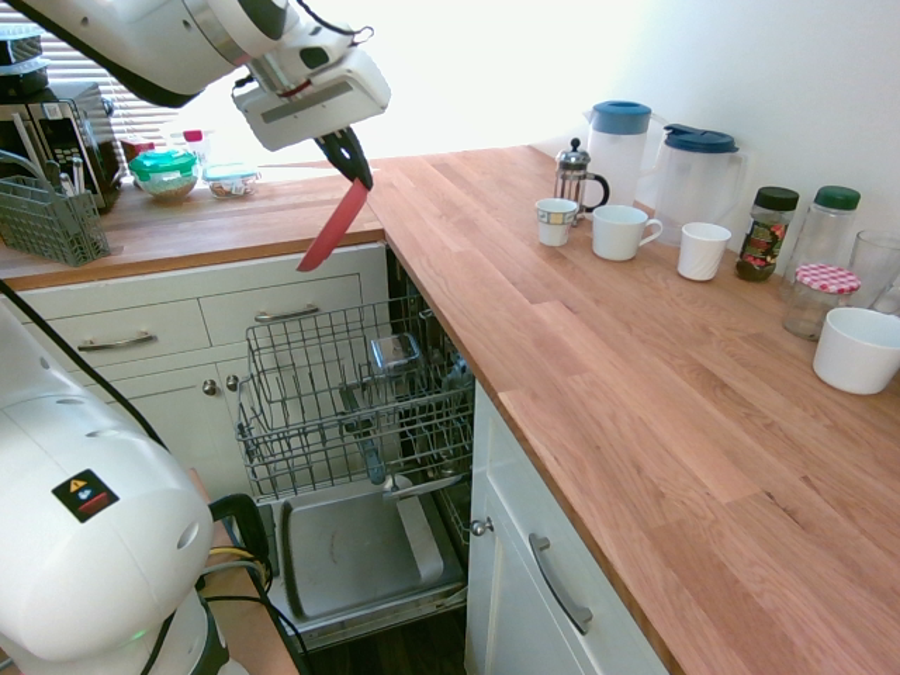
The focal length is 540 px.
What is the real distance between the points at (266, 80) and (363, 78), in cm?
11.5
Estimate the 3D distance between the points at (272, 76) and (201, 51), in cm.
11.6
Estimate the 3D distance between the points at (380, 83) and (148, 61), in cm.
24.8
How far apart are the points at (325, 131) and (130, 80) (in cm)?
23.3
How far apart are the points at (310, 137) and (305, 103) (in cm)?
4.7
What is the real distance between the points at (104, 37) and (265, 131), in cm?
26.0
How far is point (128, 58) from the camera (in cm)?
50.5
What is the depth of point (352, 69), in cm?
62.3
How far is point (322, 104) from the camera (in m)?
0.674
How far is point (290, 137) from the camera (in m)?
0.723
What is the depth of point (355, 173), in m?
0.757
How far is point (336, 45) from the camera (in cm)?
60.8
